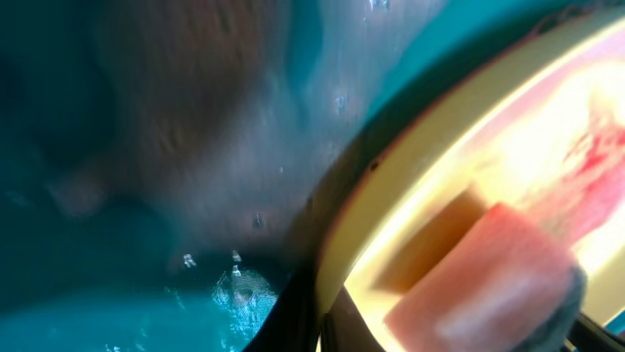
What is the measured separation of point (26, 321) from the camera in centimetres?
7.0

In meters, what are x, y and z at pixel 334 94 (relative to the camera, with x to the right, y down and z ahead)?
(0.004, -0.018, 0.068)

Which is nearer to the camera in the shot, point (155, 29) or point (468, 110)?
point (155, 29)

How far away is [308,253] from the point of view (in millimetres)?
91

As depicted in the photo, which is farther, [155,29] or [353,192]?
[353,192]

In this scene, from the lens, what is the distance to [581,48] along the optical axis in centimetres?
8.6

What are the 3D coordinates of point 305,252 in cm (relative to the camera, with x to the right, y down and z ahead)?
(-0.3, 2.1, 9.0)

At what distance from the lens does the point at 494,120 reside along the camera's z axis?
0.288 ft

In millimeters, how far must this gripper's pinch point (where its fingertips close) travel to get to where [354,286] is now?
14

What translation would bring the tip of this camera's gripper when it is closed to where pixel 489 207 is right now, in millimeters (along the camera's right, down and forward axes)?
(60, -23, 11)

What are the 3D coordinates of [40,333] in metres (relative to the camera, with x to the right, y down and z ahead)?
(-0.063, 0.036, 0.073)

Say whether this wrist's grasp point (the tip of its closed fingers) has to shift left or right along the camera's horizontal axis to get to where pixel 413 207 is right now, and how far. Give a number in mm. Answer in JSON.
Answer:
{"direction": "right", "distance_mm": 30}

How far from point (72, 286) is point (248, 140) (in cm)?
5.1

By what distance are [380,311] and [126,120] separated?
0.304 ft

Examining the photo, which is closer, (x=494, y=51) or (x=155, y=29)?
(x=155, y=29)

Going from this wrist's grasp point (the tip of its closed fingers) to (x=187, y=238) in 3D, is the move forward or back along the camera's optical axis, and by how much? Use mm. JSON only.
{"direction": "back", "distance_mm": 22}

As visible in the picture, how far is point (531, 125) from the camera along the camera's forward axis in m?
0.10

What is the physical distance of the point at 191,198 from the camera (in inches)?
2.71

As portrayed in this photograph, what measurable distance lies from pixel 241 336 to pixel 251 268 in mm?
30

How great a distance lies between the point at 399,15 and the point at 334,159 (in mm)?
34

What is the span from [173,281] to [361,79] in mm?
66

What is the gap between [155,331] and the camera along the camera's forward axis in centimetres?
8.5

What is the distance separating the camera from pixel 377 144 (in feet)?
0.26

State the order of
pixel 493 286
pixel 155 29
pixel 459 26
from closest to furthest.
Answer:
pixel 155 29 → pixel 459 26 → pixel 493 286

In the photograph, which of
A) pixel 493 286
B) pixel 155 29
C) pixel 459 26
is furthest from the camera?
pixel 493 286

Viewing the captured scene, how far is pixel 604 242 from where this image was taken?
0.481 ft

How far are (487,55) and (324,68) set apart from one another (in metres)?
0.04
